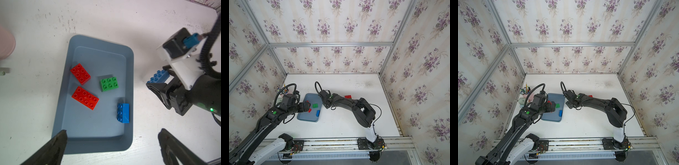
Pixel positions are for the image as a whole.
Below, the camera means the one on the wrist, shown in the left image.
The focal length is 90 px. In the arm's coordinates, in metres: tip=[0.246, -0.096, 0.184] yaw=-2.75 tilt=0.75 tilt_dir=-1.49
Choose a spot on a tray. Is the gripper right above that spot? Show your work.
Tray: at (131, 85)
Spot straight below the gripper: (96, 115)
Gap right in the picture ≈ 0.098 m
Gap up in the picture ≈ 0.080 m
Picture right, in the arm's axes = (cos(yaw), sin(yaw)) = (cos(-2.75), sin(-2.75)) = (-0.924, -0.382)
Picture up, in the arm's axes = (-sin(yaw), cos(yaw)) = (0.382, -0.924)
Move = gap right * picture right + gap up * picture up = 0.098 * (-0.924, -0.382) + 0.080 * (0.382, -0.924) = (-0.060, -0.111) m
Goal = tip + move = (0.246, -0.096) + (-0.060, -0.111) = (0.186, -0.207) m
Length of the move = sqrt((-0.060)^2 + (-0.111)^2) = 0.126 m
Lined up (within 0.02 m)? 0.126 >= 0.02, so no
